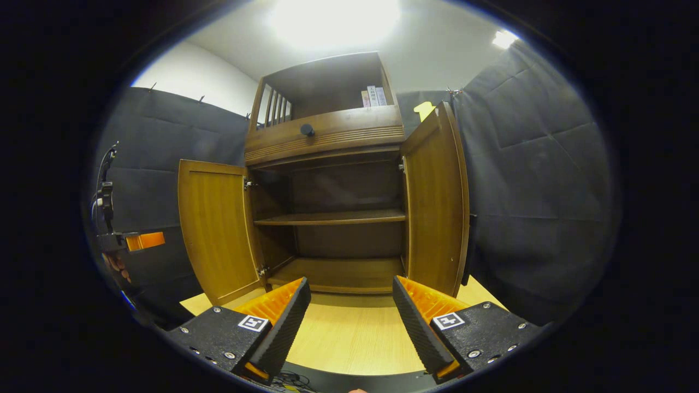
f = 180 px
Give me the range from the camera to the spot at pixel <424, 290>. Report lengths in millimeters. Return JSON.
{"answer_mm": 109}
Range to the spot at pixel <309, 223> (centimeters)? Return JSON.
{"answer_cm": 50.8}
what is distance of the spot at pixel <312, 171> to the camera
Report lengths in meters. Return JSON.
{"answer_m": 0.826}
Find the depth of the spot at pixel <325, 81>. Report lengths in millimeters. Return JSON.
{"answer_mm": 696}
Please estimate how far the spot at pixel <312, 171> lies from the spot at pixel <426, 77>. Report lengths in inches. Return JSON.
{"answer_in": 54.5}
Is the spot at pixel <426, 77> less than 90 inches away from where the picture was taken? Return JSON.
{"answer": true}
